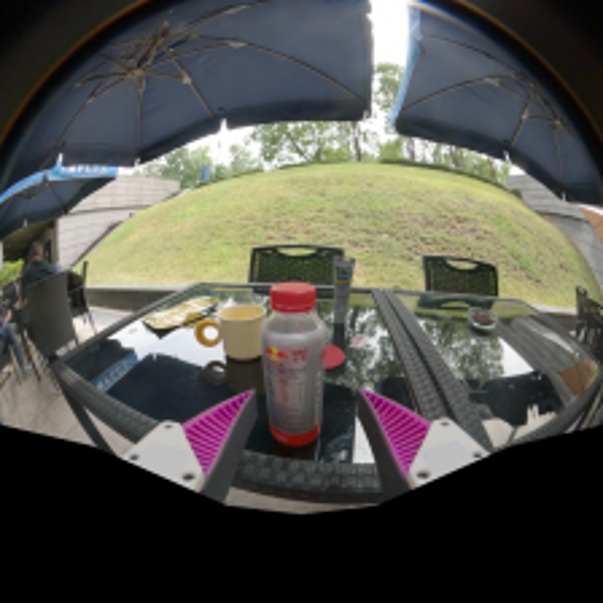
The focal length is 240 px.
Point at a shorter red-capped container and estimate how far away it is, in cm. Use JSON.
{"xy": [294, 340], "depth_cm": 19.9}
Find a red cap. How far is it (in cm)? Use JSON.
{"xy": [284, 297], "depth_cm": 20.4}
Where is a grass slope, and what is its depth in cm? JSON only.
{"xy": [386, 219], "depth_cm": 355.3}
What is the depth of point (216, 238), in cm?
378.0
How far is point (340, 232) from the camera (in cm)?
349.7
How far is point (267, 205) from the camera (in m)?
4.015
